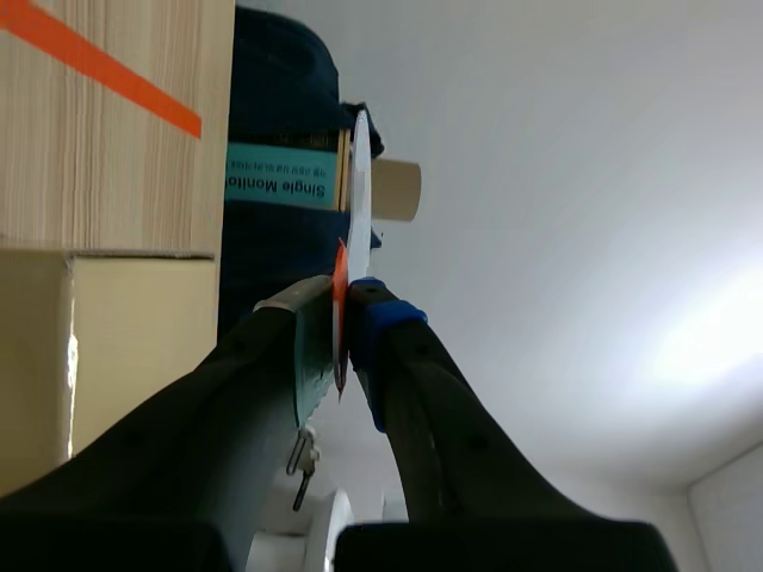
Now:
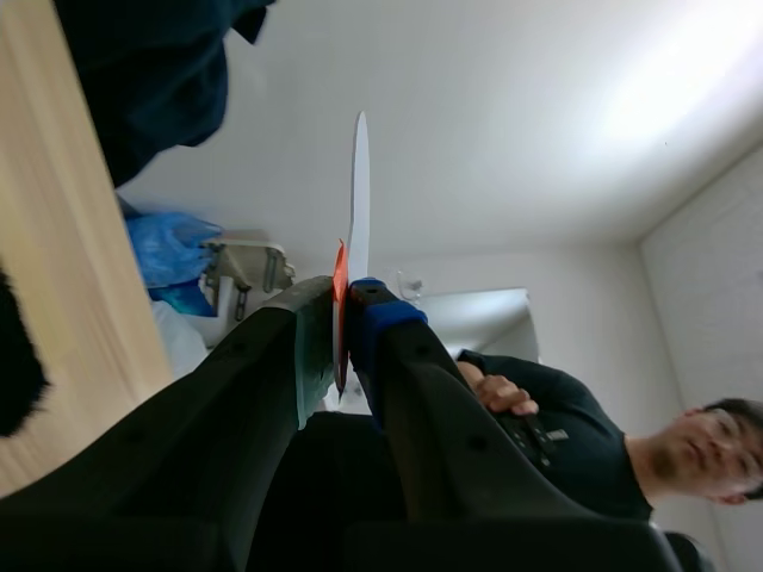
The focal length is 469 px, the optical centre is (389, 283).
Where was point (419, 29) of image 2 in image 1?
[485, 263]
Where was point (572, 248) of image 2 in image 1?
[615, 482]
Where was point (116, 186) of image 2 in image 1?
hidden
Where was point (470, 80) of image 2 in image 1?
[525, 309]
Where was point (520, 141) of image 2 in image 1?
[567, 368]
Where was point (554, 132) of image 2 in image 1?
[602, 366]
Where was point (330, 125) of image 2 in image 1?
hidden
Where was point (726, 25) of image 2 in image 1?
out of view
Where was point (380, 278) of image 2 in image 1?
hidden
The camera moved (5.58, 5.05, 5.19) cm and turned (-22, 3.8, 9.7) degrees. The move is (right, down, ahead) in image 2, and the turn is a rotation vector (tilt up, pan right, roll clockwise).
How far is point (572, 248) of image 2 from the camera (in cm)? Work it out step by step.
In image 1: (615, 482)
Lens distortion: small
Corrected for the turn = (615, 482) rotated by (22, -3.8, -9.7) degrees = (577, 255)
Shift in y = 255 − 248 = 7 px, too small to triangulate
Estimated depth ≈ 265.2 cm
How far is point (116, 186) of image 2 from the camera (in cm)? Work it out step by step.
In image 1: hidden, so can't triangulate
Estimated depth ≈ 57.3 cm
